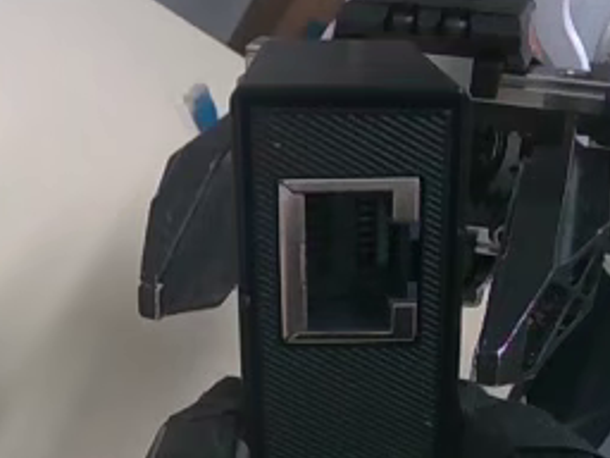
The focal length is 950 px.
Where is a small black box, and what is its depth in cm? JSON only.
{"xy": [351, 130], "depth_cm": 8.4}
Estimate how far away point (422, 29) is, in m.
0.181
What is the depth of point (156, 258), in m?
0.150
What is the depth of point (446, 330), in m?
0.086
